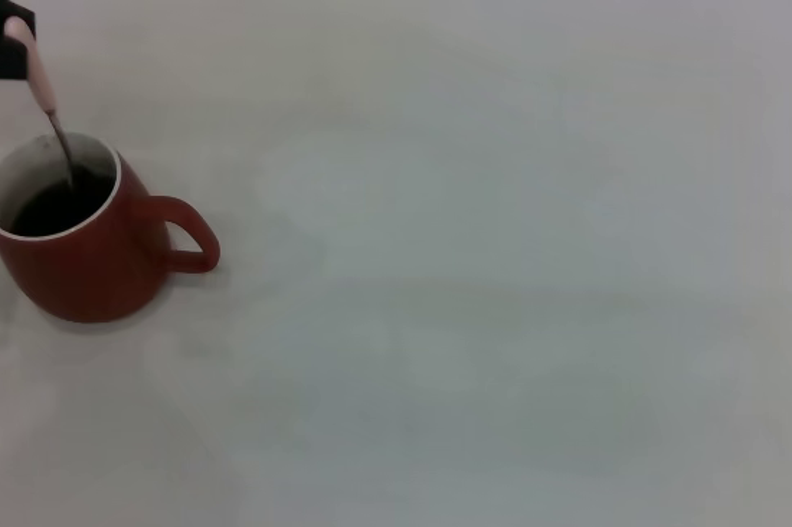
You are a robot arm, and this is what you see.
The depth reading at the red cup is 51.8cm.
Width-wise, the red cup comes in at 9.3cm.
